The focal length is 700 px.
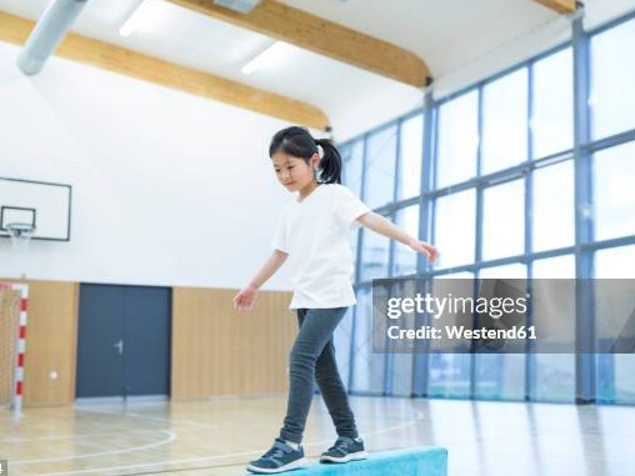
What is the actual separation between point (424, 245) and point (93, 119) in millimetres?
9383

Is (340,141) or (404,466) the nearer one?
(404,466)

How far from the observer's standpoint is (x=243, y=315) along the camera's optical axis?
1205cm

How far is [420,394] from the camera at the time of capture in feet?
33.9

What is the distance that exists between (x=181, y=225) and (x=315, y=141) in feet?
30.0

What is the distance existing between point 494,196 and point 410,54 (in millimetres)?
2800

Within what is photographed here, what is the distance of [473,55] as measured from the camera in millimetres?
10310

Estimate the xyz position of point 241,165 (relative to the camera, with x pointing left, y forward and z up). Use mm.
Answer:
(1319, 12183, 1264)

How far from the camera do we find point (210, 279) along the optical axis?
38.3 ft

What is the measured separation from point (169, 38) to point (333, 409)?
9.27 metres

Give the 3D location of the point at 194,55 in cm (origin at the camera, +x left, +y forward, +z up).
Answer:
(199, 1126, 295)

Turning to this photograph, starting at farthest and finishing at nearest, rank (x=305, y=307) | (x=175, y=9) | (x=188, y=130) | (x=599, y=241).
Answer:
(x=188, y=130) > (x=175, y=9) > (x=599, y=241) > (x=305, y=307)

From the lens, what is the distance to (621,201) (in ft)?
26.7

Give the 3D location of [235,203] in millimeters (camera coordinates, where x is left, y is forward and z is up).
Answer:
(1412, 12047, 603)

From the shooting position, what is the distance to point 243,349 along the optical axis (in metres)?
12.0

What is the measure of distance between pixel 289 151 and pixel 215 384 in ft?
31.7

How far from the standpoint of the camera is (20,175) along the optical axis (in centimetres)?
997

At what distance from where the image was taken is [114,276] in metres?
10.7

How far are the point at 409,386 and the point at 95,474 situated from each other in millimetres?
7791

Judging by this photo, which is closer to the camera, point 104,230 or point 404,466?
point 404,466

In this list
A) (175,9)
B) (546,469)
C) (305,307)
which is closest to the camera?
(305,307)

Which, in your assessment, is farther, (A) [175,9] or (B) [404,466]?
(A) [175,9]

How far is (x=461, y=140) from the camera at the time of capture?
1041 cm
